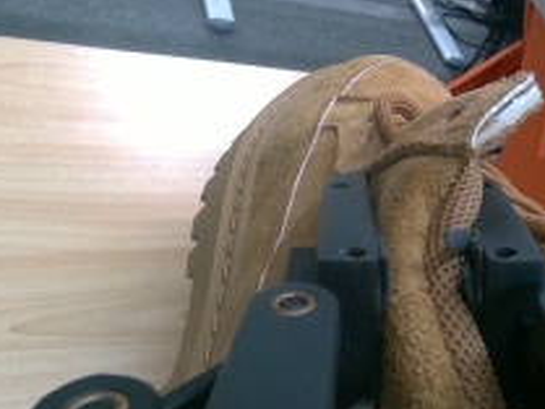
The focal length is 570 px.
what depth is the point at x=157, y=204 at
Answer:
34 centimetres
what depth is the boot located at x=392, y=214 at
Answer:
10 centimetres
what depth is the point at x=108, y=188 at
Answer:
34 centimetres
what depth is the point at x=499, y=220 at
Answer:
9 centimetres
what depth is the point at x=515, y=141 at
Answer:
32 centimetres
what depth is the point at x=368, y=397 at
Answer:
8 centimetres
